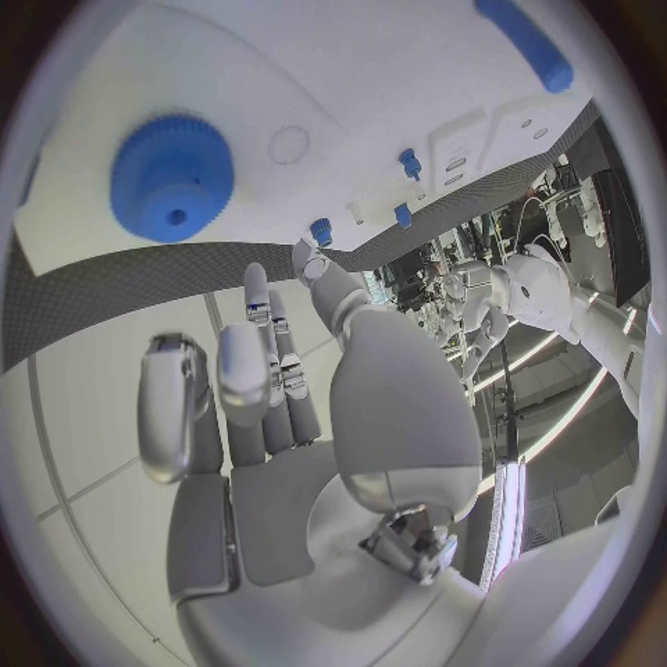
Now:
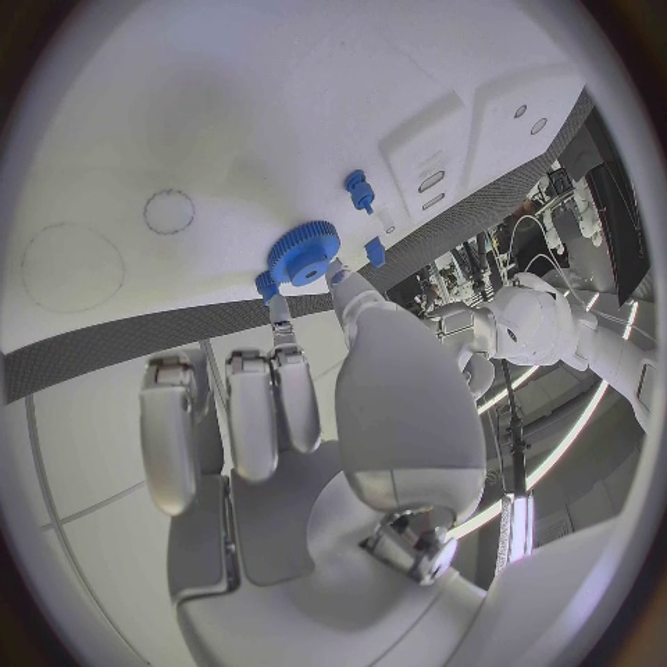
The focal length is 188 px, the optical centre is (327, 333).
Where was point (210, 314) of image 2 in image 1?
[258, 257]
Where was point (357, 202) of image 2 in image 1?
[409, 171]
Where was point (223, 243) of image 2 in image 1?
[308, 185]
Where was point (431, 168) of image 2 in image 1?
[458, 155]
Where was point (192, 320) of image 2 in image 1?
[242, 260]
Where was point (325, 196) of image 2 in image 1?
[385, 164]
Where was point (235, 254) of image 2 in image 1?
[310, 197]
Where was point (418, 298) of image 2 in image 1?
[421, 272]
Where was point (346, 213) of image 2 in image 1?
[394, 180]
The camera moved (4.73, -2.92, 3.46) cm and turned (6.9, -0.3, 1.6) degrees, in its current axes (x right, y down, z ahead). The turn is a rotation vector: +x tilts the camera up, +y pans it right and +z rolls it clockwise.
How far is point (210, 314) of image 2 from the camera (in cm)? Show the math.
Match in image 1: (258, 257)
Lens distortion: too large to triangulate
Depth by eye ≈ 18.9 cm
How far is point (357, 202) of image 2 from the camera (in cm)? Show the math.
Match in image 1: (409, 171)
Lens distortion: too large to triangulate
Depth by eye ≈ 10.1 cm
